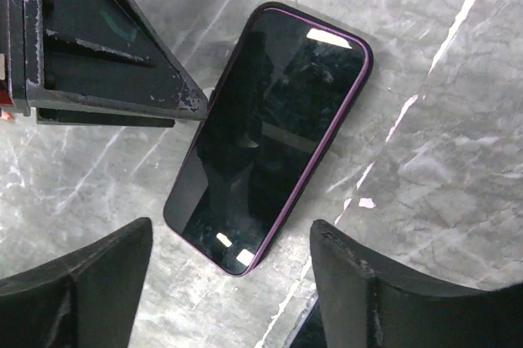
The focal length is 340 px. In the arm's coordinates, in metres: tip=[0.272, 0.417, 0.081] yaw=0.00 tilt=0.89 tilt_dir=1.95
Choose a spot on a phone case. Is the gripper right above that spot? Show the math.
Phone case: at (337, 123)
Where the gripper would land: (271, 210)
Gap right in the image ≈ 0.036 m
Gap up in the image ≈ 0.049 m
Image right, in the arm's axes = (cos(yaw), sin(yaw)) = (cos(0.00), sin(0.00)) = (1.000, 0.000)
Image up, in the arm's axes = (-sin(yaw), cos(yaw)) = (0.000, 1.000)
Move = gap right × image right + gap up × image up = 0.036 × (1.000, 0.000) + 0.049 × (0.000, 1.000) = (0.036, 0.049) m
Goal = tip + move = (0.272, 0.417) + (0.036, 0.049) = (0.308, 0.466) m
Distance to move = √(0.036² + 0.049²) = 0.061 m
Lined up (within 0.02 m)? 0.061 ≥ 0.02, so no
